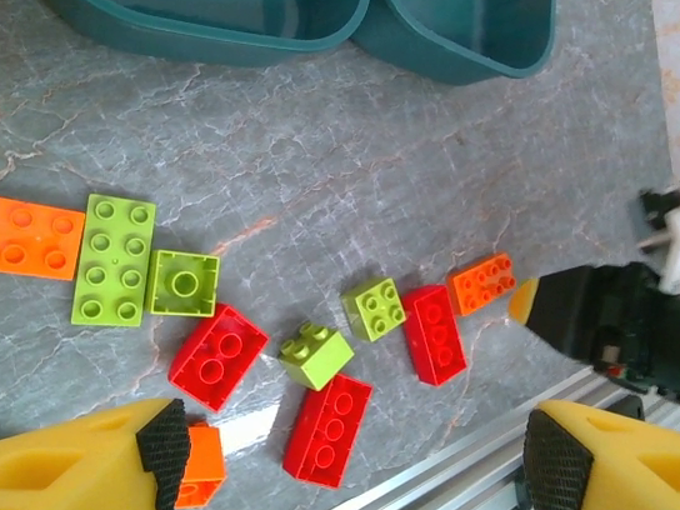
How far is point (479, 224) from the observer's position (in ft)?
1.30

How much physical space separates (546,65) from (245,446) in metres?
0.41

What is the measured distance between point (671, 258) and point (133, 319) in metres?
0.31

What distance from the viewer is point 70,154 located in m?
0.24

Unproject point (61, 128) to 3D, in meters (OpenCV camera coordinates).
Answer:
(-0.137, -0.062, 0.241)

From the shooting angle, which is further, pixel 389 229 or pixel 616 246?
pixel 616 246

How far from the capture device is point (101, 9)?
19.0cm

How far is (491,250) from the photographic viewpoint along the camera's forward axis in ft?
1.33

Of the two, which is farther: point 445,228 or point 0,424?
point 445,228

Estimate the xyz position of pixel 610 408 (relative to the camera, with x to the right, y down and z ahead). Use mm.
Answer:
(272, 154, 489)

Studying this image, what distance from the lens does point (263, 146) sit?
297mm

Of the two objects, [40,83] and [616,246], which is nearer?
[40,83]

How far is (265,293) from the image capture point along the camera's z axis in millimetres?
298

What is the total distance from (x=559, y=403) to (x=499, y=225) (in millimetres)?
342

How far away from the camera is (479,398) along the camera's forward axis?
1.294ft

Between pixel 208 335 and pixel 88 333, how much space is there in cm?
5.8

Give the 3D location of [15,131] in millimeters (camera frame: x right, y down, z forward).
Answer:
(-153, -58, 231)

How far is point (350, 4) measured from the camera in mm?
261

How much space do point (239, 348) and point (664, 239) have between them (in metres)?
0.26

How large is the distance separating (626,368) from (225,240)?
0.24m

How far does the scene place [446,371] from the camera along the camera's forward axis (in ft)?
1.14

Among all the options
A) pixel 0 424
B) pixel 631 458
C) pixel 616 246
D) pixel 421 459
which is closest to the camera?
pixel 631 458

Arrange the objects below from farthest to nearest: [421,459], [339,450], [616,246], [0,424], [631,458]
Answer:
[616,246], [421,459], [339,450], [0,424], [631,458]
